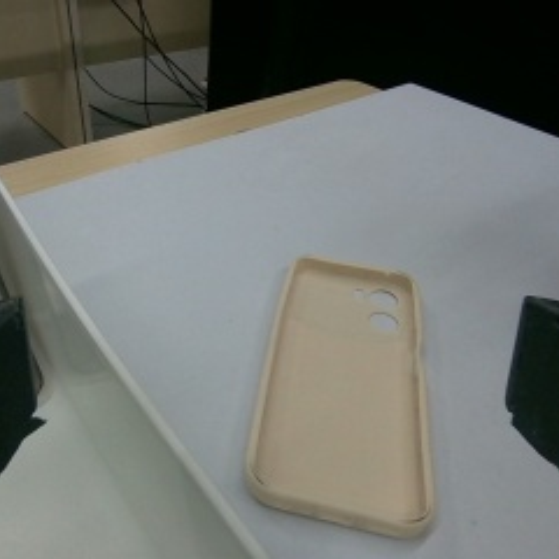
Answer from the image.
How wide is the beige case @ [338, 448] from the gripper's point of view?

0.085 metres.

